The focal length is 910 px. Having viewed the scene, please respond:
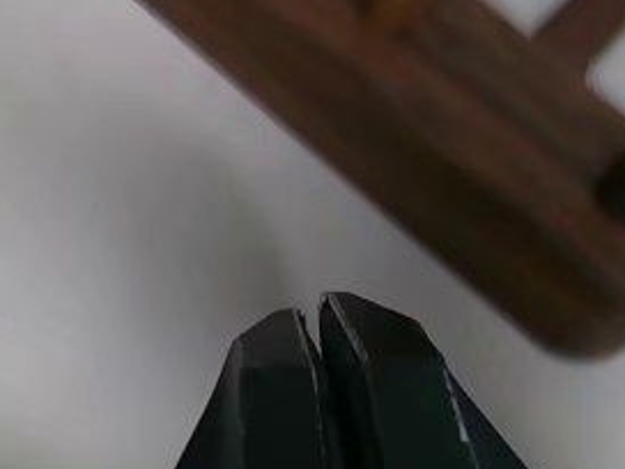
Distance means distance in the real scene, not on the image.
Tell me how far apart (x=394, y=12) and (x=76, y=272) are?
54 mm

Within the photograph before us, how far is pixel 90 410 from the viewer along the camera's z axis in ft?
0.370

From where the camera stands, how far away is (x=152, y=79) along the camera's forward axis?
0.137 metres

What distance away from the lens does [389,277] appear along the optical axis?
5.08 inches

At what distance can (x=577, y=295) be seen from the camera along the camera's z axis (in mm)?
117

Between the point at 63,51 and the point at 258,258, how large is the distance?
44mm

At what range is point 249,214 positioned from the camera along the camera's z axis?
130mm

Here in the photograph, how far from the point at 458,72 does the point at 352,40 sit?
14 millimetres

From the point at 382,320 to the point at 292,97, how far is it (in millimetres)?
54

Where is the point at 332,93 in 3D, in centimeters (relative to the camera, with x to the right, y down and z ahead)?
(0.2, -1.9, 12.5)

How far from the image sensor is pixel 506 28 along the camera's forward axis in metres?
0.124

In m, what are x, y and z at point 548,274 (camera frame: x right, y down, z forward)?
(0.030, 0.005, 0.118)

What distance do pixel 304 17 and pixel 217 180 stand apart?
0.026 meters

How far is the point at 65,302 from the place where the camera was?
0.118m

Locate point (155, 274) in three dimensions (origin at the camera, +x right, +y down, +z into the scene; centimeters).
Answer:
(-2.2, 0.6, 12.3)

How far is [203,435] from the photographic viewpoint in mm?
72

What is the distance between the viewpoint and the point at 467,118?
11.9 centimetres
